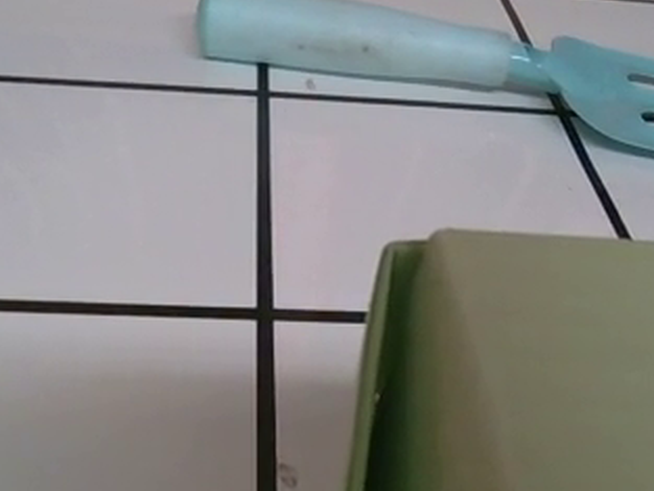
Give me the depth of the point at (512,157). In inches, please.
It's roughly 10.0 in from the lens.
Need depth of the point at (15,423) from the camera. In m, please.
The camera is 0.161 m from the point at (15,423).
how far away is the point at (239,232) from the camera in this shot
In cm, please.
Estimated at 21.3 cm.
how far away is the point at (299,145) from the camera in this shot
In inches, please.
9.7 in from the camera.
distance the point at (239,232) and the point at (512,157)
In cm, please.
The distance is about 9.2 cm.
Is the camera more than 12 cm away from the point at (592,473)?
no
